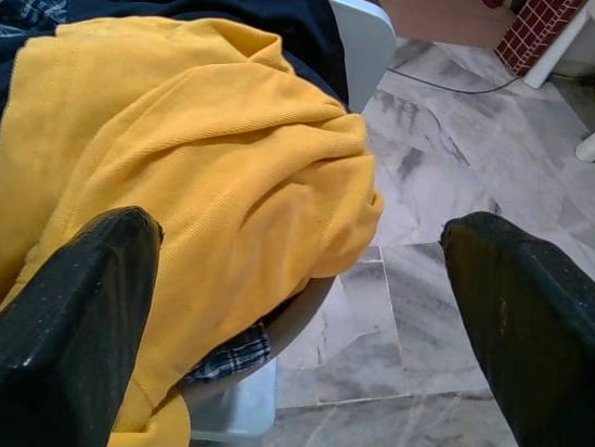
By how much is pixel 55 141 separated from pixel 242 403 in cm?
44.6

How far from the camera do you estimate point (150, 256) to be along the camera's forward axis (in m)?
0.097

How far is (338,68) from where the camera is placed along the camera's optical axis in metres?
0.435

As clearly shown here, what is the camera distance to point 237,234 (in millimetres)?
196

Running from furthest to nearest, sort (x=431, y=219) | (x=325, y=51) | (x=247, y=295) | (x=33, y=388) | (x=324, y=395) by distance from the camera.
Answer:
(x=431, y=219) → (x=324, y=395) → (x=325, y=51) → (x=247, y=295) → (x=33, y=388)

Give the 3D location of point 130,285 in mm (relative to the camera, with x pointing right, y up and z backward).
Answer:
(-32, -12, -83)

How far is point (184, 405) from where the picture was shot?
0.721 feet

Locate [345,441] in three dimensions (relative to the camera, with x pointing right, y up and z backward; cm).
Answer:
(8.8, -40.5, -81.9)

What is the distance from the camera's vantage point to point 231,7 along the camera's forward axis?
34.8 centimetres

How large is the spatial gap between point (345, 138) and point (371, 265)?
2.778 ft

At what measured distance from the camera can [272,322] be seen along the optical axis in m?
0.265

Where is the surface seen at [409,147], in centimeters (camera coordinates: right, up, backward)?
(34.5, 23.6, -136.6)

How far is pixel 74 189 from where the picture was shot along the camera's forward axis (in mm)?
172

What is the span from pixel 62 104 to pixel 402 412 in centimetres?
86.8

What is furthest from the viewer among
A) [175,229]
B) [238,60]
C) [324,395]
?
[324,395]

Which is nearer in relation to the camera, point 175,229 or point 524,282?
point 524,282

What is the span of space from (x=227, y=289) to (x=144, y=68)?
0.116m

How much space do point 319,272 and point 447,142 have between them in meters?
1.293

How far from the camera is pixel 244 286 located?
0.677 feet

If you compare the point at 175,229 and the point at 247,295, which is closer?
the point at 175,229

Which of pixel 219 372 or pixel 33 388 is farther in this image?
pixel 219 372

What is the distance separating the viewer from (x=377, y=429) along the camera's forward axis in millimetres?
847

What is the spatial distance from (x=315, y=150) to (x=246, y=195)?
0.051 meters
